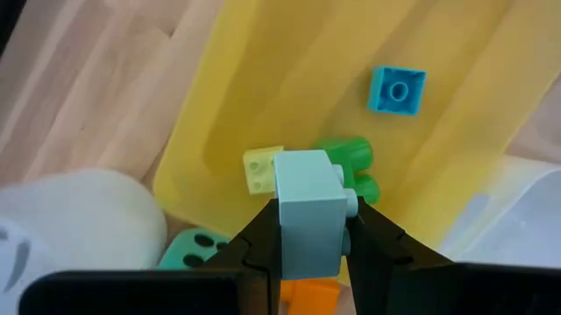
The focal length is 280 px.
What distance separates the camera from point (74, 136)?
238mm

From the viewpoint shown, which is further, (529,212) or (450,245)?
(529,212)

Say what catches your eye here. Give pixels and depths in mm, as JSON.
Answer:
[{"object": "yellow tray", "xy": [288, 62], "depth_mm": 222}]

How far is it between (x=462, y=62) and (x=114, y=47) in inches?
10.76

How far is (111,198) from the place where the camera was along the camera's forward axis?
0.650 ft

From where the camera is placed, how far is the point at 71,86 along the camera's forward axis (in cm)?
22.7

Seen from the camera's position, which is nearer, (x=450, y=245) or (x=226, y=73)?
(x=450, y=245)

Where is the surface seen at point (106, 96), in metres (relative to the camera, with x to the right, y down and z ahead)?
(-0.144, -0.052, 0.229)

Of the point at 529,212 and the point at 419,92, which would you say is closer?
the point at 419,92

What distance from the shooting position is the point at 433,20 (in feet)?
0.70

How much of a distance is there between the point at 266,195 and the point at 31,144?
20.6 centimetres

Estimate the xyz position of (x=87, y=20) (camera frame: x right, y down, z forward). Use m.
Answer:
(-0.150, -0.107, 0.214)

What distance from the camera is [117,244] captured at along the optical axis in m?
0.17

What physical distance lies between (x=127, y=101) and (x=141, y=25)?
6.0 cm

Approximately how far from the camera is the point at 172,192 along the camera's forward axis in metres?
0.18

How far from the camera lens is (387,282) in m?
0.06

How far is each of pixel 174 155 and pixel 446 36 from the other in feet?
0.72

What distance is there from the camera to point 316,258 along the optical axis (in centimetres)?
9.0
